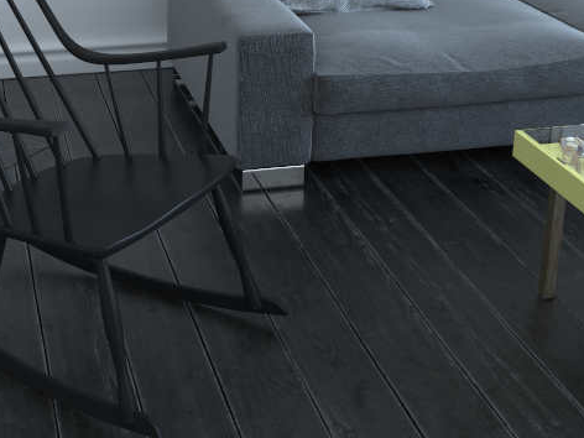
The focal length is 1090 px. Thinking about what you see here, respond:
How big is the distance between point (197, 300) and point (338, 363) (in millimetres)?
381

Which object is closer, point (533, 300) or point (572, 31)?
point (533, 300)

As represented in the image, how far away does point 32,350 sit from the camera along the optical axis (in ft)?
7.97

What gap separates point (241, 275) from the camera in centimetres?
252

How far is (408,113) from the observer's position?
3213 mm

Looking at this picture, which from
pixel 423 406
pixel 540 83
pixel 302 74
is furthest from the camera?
pixel 540 83

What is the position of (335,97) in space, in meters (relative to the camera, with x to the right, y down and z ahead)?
(0.12, -0.34, 3.08)

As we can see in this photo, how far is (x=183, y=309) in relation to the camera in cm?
261

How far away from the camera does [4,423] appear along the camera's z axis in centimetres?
220

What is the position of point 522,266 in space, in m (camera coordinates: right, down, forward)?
(0.58, 0.11, 2.87)

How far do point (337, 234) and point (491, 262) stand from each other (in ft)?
1.32

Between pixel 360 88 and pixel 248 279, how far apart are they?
0.81m

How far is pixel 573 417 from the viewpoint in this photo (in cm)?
234

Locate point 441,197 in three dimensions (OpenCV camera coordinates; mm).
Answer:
(424, -67, 3211)

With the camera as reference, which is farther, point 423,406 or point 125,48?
point 125,48

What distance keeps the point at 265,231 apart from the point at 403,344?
0.59m

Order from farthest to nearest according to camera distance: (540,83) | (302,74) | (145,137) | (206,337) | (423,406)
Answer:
(145,137) > (540,83) > (302,74) > (206,337) > (423,406)

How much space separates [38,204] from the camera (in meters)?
2.29

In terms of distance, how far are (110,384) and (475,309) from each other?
0.88 m

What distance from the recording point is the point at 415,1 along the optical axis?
353 centimetres

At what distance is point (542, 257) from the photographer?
8.89 ft

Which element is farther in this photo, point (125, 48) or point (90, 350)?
point (125, 48)

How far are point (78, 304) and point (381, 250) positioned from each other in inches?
31.7
